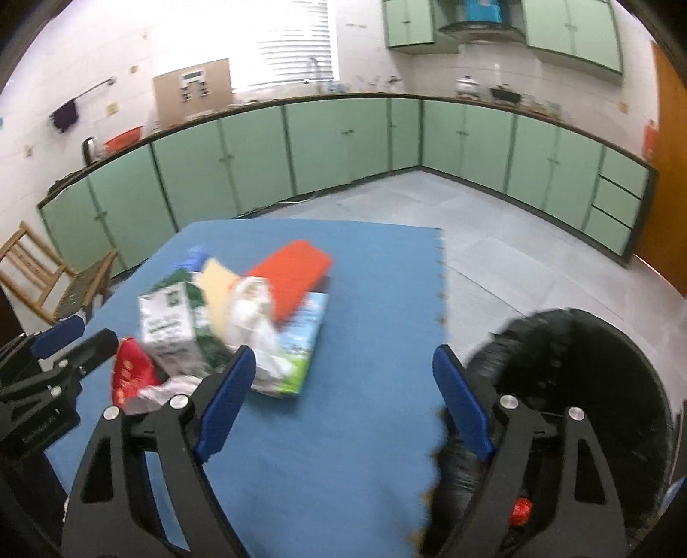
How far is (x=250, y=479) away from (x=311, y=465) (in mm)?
54

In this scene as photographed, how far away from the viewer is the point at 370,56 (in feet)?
6.087

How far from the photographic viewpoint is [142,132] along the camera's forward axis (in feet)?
3.691

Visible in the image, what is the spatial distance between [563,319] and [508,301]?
84.8 cm

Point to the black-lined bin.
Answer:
(571,386)

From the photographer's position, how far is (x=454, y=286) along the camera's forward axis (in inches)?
41.63

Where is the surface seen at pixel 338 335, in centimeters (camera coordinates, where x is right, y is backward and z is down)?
(-0.7, -27.4, 5.7)

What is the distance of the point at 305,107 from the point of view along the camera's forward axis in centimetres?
144.1

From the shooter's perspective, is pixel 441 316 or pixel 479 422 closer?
pixel 479 422

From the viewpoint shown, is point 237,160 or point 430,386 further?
point 237,160

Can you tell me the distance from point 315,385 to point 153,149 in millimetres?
1566

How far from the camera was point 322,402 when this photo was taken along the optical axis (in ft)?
0.707

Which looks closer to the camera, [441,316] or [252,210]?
[441,316]

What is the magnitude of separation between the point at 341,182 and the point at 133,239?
1527mm

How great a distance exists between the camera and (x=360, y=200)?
5.862ft

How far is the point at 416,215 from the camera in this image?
158.1 centimetres

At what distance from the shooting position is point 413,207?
1666 millimetres

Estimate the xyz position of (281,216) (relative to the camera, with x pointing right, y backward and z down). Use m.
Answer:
(-0.422, -1.670, -0.430)
